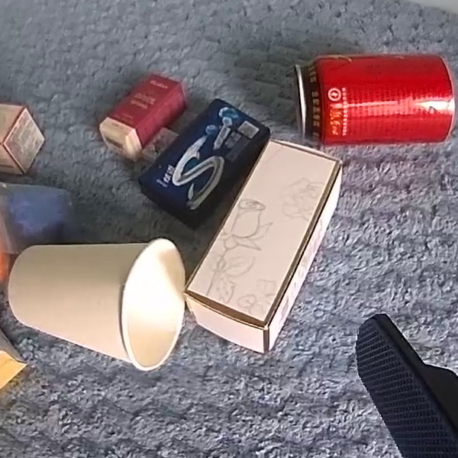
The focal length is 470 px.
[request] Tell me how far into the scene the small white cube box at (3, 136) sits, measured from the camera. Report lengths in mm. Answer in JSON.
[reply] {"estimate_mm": 343}
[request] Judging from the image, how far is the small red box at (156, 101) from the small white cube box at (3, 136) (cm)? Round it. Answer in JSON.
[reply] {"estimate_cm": 12}
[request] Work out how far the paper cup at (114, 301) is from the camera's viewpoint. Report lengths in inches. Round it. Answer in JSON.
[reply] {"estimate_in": 9}
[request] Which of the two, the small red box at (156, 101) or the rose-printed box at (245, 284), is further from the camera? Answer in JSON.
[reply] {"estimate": "small red box"}
